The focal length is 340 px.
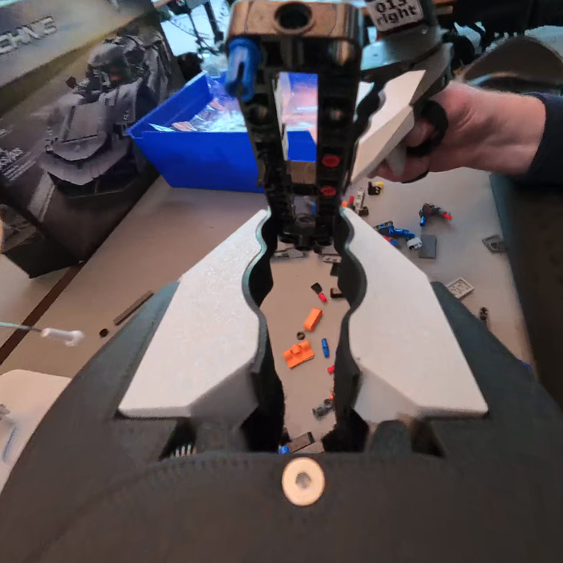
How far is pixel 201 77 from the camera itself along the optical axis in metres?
0.556

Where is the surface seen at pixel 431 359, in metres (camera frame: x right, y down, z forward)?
(0.032, 0.016, 0.072)

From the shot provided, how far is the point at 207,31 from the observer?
3.239 meters

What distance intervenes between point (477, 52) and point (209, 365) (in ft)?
8.729

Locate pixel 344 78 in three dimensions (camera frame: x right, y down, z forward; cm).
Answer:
(1.2, -3.9, 5.9)

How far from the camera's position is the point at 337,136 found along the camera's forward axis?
2.92 inches

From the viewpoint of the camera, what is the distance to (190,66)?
157.3 cm

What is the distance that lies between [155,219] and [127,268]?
0.093 metres

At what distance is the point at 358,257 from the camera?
101mm

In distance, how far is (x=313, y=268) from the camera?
360 millimetres

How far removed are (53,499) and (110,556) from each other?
16 millimetres

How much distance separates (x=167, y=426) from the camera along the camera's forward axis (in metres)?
0.065

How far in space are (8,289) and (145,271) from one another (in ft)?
0.652

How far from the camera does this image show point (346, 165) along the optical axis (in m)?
0.085

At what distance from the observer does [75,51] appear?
1.370ft

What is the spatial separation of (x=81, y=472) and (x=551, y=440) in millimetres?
78

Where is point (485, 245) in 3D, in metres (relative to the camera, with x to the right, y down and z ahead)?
(0.205, -0.038, 0.320)
